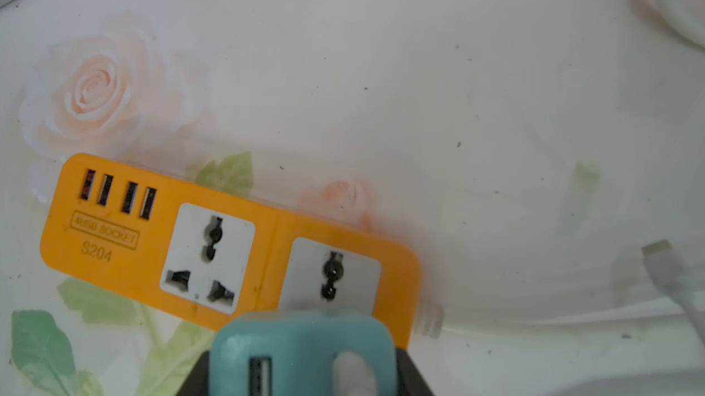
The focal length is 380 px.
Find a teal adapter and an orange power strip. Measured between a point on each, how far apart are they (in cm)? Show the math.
Teal adapter: pixel (273, 356), depth: about 8.6 cm
Orange power strip: pixel (209, 256), depth: about 14.9 cm
Offset across the image: about 3.1 cm
Depth offset = 14.9 - 8.6 = 6.3 cm
Total distance = sqrt(offset across the image^2 + depth offset^2) = sqrt(3.1^2 + 6.3^2) = 7.0 cm
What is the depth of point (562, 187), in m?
0.157
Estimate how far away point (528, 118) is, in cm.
16.3
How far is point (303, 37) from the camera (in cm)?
18.9
